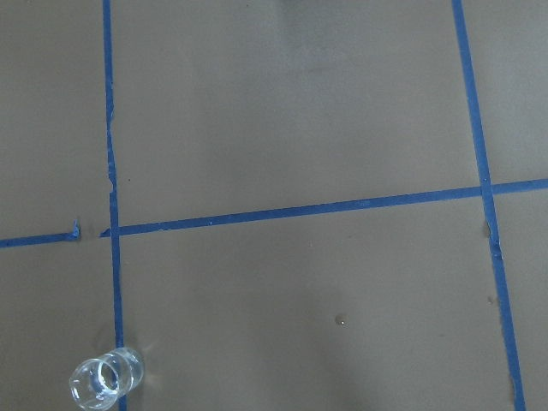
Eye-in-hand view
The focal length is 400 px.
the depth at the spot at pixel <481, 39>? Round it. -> approx. 42 cm
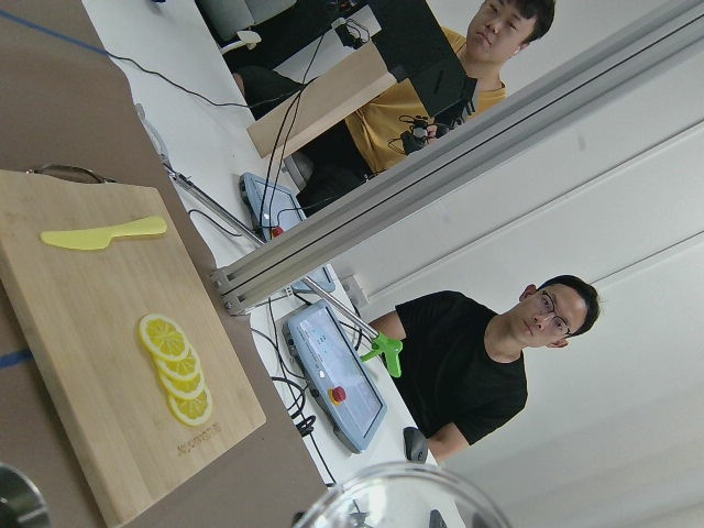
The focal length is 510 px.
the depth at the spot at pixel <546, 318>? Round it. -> approx. 144 cm
